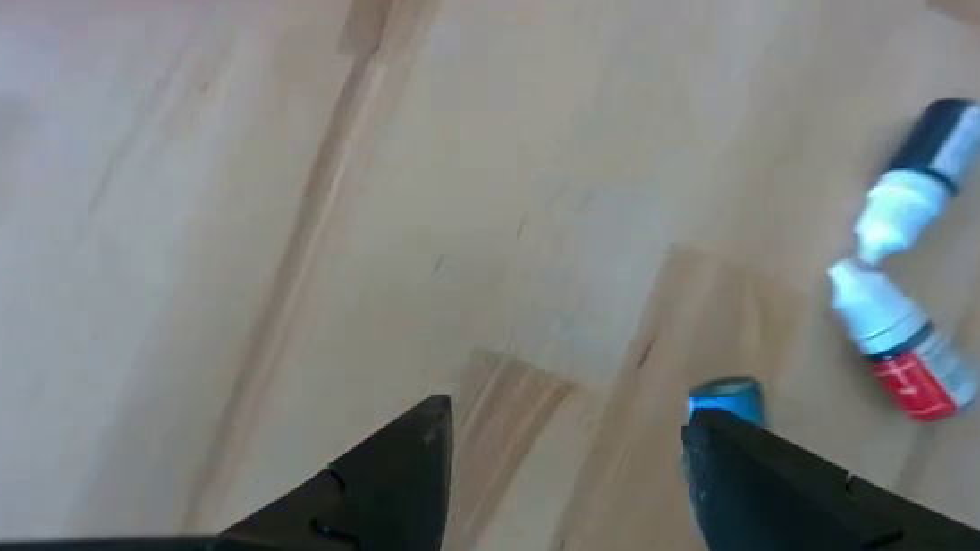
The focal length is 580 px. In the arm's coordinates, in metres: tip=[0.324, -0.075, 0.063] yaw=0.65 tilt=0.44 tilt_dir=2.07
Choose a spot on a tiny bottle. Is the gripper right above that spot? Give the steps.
Tiny bottle: at (923, 372)
Spot straight below the gripper: (543, 407)
Offset right in the image ≈ 0.098 m
Offset up in the image ≈ 0.010 m
Image right, in the arm's axes = (cos(yaw), sin(yaw)) = (cos(0.65), sin(0.65)) = (0.796, 0.605)
Image up, in the arm's axes = (-sin(yaw), cos(yaw)) = (-0.605, 0.796)
Move = offset right · image right + offset up · image up = 0.098 · (0.796, 0.605) + 0.010 · (-0.605, 0.796) = (0.072, 0.067) m
Target = tip + move = (0.324, -0.075) + (0.072, 0.067) = (0.396, -0.008) m
Distance to move = √(0.072² + 0.067²) = 0.098 m
Lined up (within 0.02 m)? 0.098 ≥ 0.02, so no
